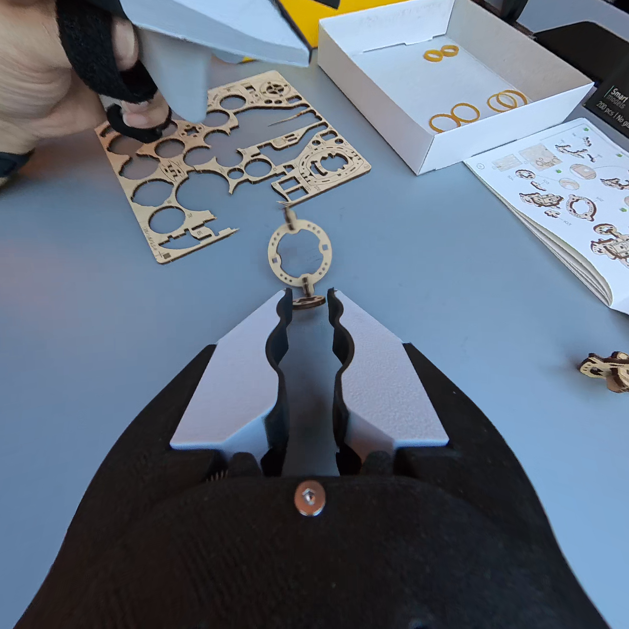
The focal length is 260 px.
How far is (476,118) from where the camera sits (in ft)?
0.82

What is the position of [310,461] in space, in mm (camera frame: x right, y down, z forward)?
(-2, 76, 137)

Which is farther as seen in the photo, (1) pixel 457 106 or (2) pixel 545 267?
(1) pixel 457 106

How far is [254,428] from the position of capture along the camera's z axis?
6.7 centimetres

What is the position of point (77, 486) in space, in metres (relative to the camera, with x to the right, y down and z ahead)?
(-0.117, 0.085, 0.130)

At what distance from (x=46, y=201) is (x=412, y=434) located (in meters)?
0.29

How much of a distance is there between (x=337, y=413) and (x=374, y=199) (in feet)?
0.60

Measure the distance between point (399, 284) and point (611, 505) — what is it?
0.506 ft

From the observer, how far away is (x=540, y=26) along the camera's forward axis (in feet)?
1.08

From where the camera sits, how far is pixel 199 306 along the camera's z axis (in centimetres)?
16.9

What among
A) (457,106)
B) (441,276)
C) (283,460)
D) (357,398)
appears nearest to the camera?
(357,398)

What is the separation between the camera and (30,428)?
139 millimetres

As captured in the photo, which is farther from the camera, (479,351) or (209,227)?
(209,227)

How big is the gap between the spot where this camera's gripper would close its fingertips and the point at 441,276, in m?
0.10

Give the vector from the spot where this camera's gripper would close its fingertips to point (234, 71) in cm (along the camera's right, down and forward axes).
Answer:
(-8.1, -23.8, 11.9)

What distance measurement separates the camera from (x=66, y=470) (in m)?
0.13

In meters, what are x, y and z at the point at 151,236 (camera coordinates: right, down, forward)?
(-0.115, -0.055, 0.186)

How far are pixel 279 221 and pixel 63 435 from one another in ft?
0.59

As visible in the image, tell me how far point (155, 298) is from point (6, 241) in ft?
0.39

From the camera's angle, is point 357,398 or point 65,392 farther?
point 65,392

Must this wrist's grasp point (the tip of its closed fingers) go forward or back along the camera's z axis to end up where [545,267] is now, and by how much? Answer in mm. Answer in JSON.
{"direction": "forward", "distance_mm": 35}

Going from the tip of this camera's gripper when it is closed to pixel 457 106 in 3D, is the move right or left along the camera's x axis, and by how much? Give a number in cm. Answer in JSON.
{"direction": "right", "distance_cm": 14.1}

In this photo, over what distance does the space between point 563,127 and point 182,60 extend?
12.73 inches

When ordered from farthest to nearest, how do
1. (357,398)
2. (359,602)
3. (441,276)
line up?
1. (441,276)
2. (357,398)
3. (359,602)

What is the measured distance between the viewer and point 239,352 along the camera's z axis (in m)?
0.09

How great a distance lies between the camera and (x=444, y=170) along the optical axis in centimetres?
22.4

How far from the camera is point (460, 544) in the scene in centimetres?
4.4
